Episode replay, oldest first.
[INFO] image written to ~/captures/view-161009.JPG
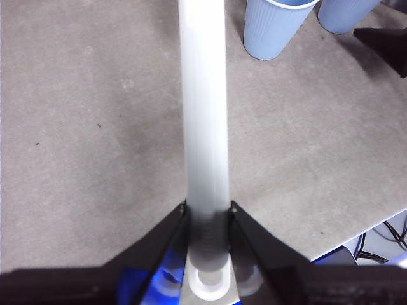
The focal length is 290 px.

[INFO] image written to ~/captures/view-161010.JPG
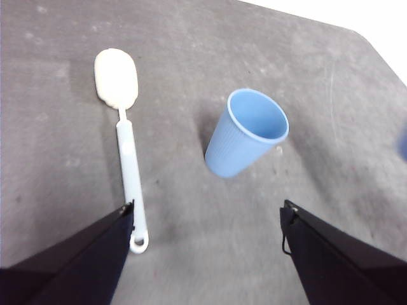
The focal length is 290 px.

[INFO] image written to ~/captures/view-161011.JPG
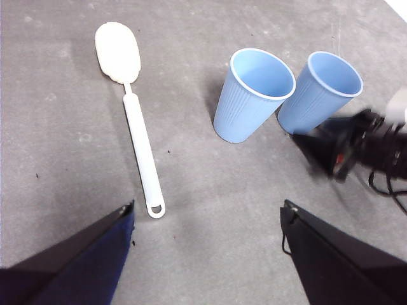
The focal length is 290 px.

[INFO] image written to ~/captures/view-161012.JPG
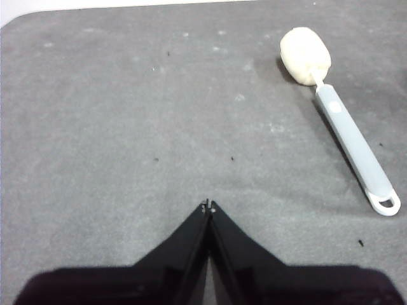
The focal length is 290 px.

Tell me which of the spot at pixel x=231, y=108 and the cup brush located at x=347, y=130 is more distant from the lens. The spot at pixel x=231, y=108.
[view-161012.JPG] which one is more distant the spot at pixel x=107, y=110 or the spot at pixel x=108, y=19 The spot at pixel x=108, y=19.
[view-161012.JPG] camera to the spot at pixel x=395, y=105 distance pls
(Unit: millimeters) Roughly 333 millimeters.
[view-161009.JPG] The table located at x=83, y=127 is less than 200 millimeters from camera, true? No.
